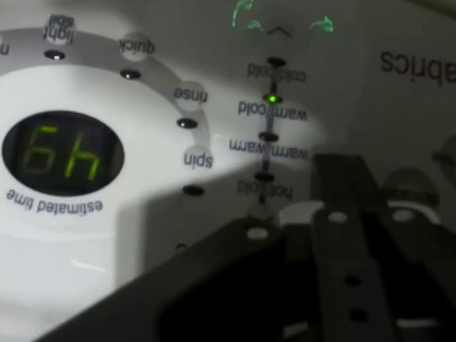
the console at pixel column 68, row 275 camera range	158mm
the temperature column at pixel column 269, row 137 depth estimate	176mm
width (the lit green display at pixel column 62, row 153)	34mm
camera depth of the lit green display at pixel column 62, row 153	166mm
